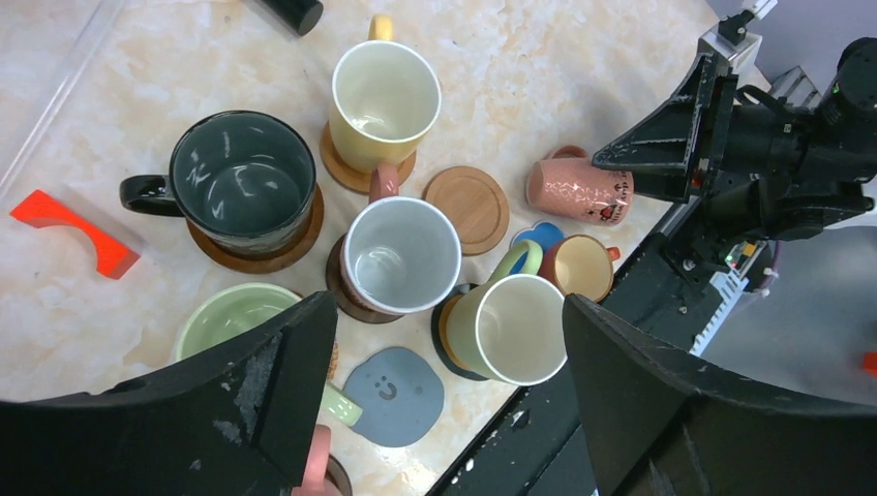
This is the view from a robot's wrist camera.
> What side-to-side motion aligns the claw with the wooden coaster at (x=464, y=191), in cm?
1.8 cm to the right
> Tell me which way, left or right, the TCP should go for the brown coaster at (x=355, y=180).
left
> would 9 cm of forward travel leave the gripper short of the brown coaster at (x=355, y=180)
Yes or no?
yes
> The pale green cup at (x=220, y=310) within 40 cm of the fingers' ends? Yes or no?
yes
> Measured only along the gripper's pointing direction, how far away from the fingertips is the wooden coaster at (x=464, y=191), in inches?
about 9.7 in
